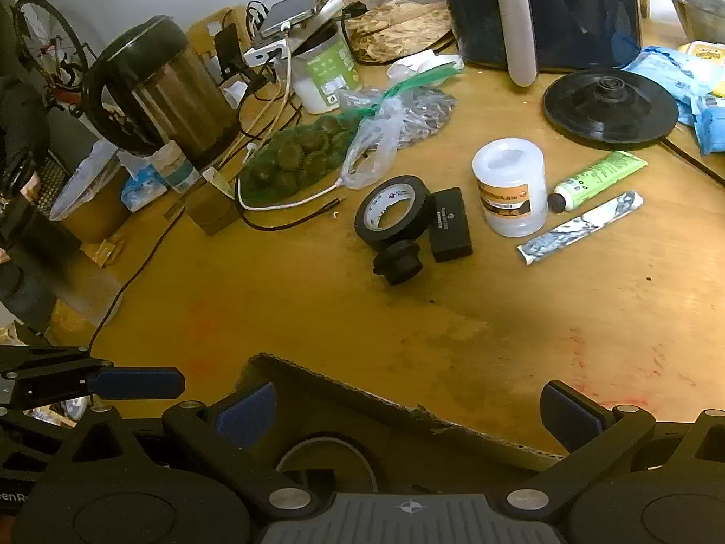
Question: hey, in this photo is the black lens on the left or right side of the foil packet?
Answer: Left

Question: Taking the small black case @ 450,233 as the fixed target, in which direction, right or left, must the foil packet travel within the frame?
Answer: Left

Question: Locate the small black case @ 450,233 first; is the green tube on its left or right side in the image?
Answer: Right

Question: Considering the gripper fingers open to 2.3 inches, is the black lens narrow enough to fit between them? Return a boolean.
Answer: True

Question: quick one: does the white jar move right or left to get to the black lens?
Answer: Left

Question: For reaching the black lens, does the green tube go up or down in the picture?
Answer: Down

